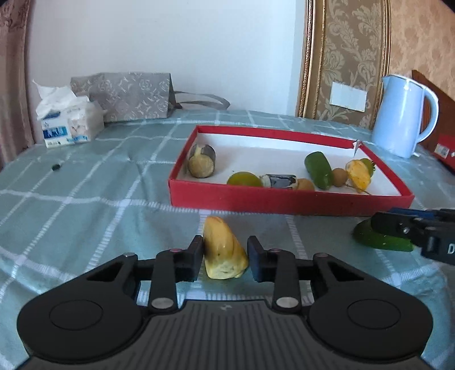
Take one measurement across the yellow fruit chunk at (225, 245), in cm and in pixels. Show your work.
Physical size ≈ 4.0 cm
Endpoints: (224, 221), (227, 279)
Apparent size = sqrt((227 - 224)^2 + (279 - 221)^2) = 58 px
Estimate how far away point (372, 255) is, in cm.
16.8
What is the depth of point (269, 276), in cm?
9.8
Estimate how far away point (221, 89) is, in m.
0.74
